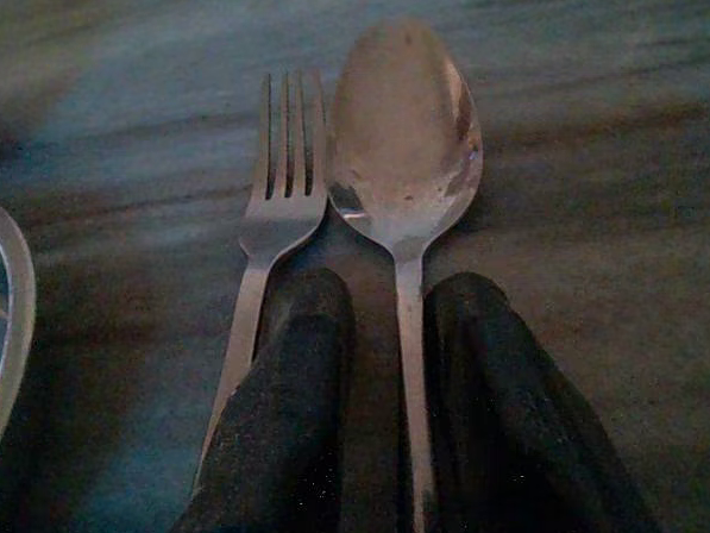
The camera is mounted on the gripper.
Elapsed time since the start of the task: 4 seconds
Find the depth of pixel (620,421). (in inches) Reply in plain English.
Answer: Around 3.4 inches.
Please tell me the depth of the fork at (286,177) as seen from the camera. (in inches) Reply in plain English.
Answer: Its depth is about 5.2 inches.
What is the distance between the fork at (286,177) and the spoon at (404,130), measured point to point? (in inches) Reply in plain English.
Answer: Approximately 1.4 inches.
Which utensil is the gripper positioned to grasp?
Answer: The spoon
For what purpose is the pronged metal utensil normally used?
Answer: Spearing and lifting food
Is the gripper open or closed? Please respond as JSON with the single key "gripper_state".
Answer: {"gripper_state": "open"}
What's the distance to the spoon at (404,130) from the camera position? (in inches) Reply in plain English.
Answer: I'd estimate 5.0 inches.
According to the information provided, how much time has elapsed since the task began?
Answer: 4 seconds
